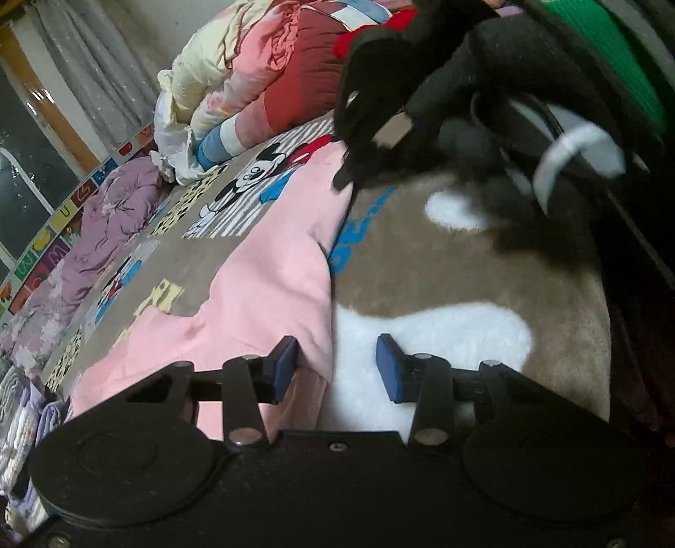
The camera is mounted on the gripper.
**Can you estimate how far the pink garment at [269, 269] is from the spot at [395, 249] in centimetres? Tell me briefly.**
roughly 8.2cm

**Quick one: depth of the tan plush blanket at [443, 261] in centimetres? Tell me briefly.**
15.5cm or so.

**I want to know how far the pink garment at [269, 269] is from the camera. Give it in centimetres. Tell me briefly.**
Maybe 20.3cm.

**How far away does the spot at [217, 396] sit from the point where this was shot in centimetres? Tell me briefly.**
About 9.0cm.

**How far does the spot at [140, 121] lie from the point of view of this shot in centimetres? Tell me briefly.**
Somewhere near 137.8cm.

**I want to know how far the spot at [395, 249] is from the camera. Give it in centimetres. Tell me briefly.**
Maybe 18.1cm.

